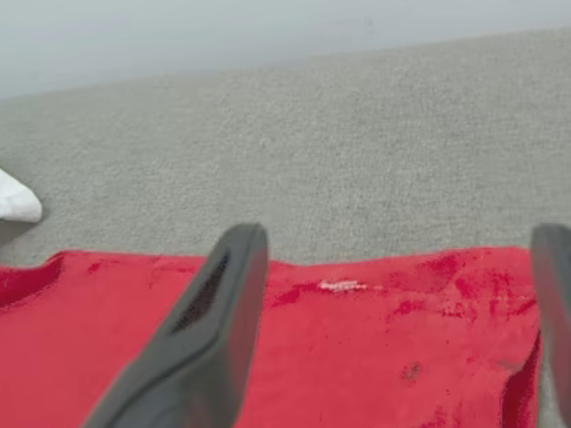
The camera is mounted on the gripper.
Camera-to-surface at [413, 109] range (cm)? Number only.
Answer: 37.4
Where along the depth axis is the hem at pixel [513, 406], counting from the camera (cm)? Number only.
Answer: 21.3
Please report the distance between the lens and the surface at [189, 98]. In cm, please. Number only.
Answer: 47.0
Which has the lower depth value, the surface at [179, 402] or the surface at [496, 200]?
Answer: surface at [179, 402]
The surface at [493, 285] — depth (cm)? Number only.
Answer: 24.6
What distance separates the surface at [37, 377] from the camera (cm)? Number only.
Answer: 29.1
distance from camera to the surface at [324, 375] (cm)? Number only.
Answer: 24.8
